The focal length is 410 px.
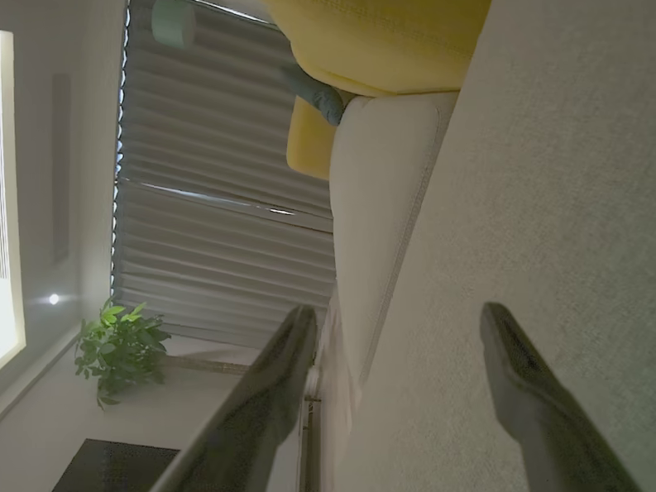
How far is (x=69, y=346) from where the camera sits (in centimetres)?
400.5

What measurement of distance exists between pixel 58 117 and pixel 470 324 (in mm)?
4001

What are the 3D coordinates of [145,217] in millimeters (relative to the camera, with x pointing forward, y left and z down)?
(4103, 1668, -246)

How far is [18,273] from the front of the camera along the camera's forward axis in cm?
327.5

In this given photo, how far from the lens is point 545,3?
246 millimetres

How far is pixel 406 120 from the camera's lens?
2.479 feet

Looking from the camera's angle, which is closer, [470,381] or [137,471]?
[470,381]

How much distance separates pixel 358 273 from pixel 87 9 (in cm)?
379.8

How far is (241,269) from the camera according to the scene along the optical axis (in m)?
4.25

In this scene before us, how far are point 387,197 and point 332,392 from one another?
250.4cm

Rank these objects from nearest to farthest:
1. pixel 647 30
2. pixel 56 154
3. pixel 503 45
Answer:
pixel 647 30, pixel 503 45, pixel 56 154

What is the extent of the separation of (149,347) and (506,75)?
3.80 m

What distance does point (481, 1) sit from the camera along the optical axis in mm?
485

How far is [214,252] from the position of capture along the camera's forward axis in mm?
4200

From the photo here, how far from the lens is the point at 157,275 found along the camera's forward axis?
14.064 ft

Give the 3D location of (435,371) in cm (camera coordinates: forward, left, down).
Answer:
(27.1, -7.4, 8.8)

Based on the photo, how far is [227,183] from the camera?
13.084 ft

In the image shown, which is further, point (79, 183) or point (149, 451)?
point (79, 183)

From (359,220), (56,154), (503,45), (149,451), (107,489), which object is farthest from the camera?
(56,154)

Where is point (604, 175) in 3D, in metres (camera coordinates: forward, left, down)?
(0.159, -0.115, -0.030)

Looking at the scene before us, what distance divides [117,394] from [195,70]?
2.73 meters

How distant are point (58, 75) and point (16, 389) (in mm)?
2378

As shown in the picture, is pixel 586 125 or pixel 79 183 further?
pixel 79 183
